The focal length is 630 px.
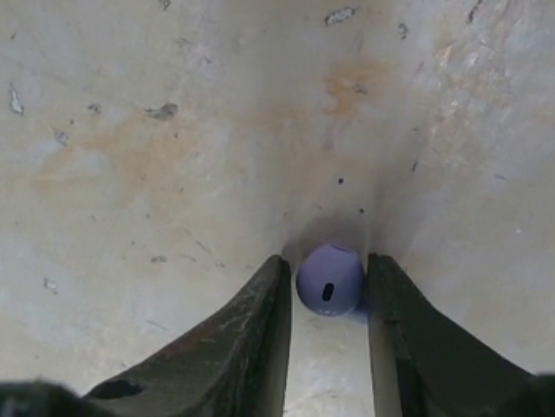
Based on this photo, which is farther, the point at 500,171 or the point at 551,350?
the point at 551,350

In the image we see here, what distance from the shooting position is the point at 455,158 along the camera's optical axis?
0.14 m

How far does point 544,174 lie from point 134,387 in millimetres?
101

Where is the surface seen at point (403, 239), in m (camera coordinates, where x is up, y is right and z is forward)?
(-0.007, 0.030, 0.146)

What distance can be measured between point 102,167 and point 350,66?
0.06 meters

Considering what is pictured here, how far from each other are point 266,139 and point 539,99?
0.196 feet

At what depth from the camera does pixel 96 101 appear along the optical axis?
0.448 ft

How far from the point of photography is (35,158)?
0.14m

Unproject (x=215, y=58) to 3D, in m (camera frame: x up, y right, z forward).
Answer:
(0.031, -0.013, 0.130)

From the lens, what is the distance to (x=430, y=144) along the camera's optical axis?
0.440 feet

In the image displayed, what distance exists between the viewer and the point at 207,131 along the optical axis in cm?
13.7

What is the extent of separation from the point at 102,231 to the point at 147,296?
20 millimetres

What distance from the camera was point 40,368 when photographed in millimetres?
173

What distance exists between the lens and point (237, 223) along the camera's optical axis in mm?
148

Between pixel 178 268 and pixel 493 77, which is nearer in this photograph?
pixel 493 77

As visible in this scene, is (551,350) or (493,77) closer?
(493,77)

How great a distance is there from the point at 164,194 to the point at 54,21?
0.04 meters

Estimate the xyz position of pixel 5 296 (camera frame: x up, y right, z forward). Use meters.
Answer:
(-0.022, -0.067, 0.163)

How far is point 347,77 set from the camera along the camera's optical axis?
0.422ft

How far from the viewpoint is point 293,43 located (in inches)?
4.99

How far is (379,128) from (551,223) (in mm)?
48
